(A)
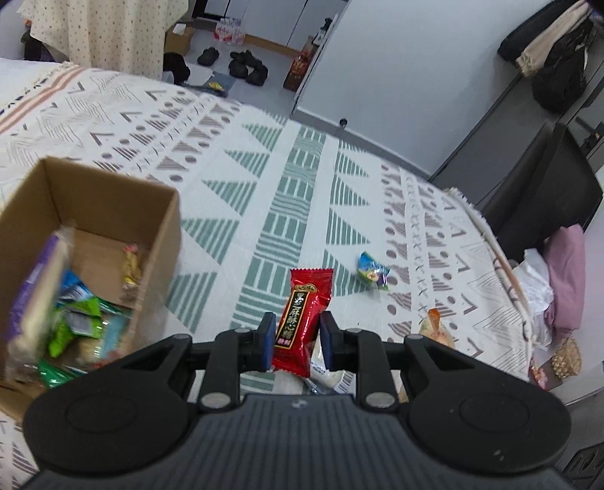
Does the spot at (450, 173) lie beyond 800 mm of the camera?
yes
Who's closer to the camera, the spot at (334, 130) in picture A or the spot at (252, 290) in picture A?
the spot at (252, 290) in picture A
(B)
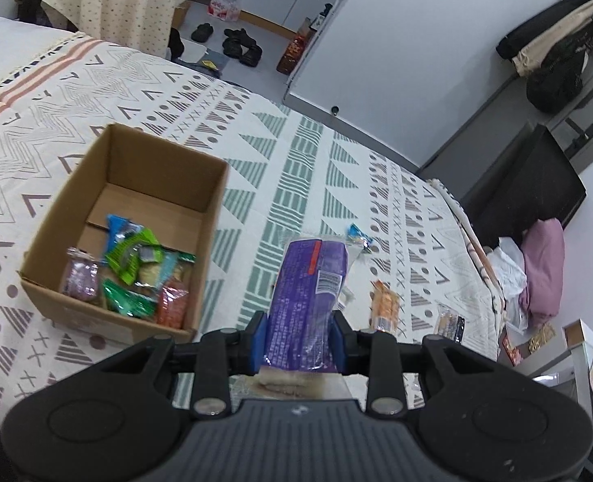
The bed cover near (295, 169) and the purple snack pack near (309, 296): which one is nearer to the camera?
the purple snack pack
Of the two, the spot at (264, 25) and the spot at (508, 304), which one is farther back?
the spot at (264, 25)
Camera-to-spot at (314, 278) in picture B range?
152 mm
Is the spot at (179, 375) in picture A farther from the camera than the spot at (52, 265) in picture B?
no
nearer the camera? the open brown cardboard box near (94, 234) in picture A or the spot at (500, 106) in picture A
the open brown cardboard box near (94, 234) in picture A
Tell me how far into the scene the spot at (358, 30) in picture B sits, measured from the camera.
1180 mm
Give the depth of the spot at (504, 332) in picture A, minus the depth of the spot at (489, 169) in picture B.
-330 mm
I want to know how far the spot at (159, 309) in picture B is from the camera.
257 mm
